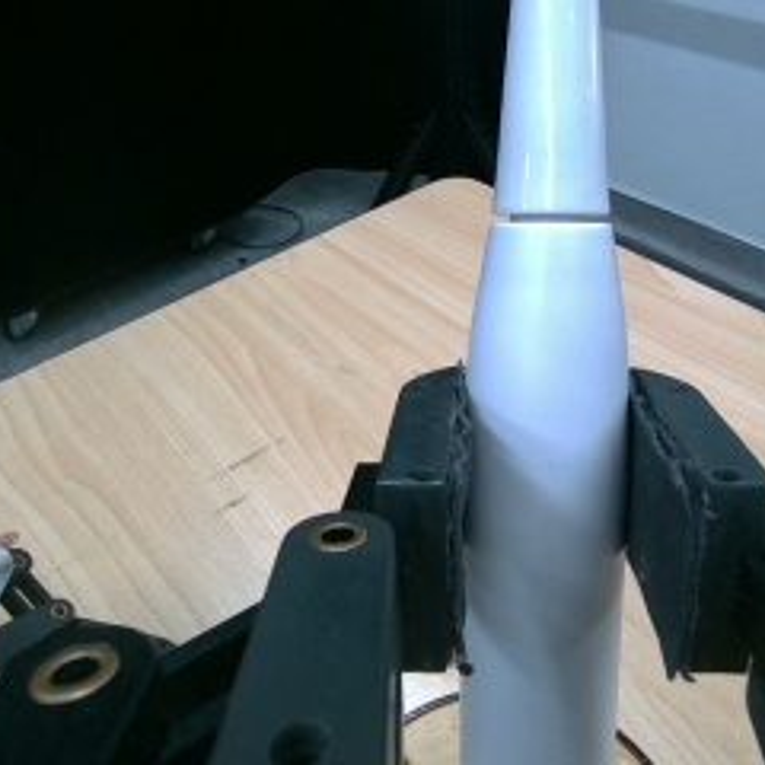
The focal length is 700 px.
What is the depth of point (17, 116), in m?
1.127
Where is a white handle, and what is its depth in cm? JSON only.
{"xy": [543, 479], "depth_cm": 9.0}
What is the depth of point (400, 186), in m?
1.426
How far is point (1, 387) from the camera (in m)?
0.381
